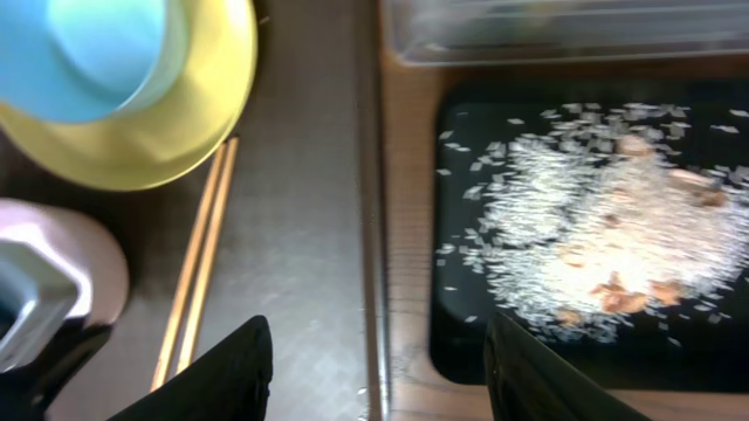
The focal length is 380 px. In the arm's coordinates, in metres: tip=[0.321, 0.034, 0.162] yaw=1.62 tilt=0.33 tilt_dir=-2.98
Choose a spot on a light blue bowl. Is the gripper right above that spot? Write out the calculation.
Light blue bowl: pixel (95, 52)
Going straight down, the gripper lands at: (381, 234)
Error right in the picture ~ -0.196 m
Error up in the picture ~ 0.125 m
Picture right, in the arm's axes = (cos(yaw), sin(yaw)) = (cos(1.62), sin(1.62)) = (-0.049, 0.999)
Picture up, in the arm's axes = (-sin(yaw), cos(yaw)) = (-0.999, -0.049)
Move = error right * picture right + error up * picture up = -0.196 * (-0.049, 0.999) + 0.125 * (-0.999, -0.049) = (-0.115, -0.202) m
Target = tip + move = (0.321, 0.034) + (-0.115, -0.202) = (0.206, -0.168) m
Distance to move = sqrt((-0.115)**2 + (-0.202)**2) = 0.232 m
Lined up (within 0.02 m)? 0.232 >= 0.02, so no
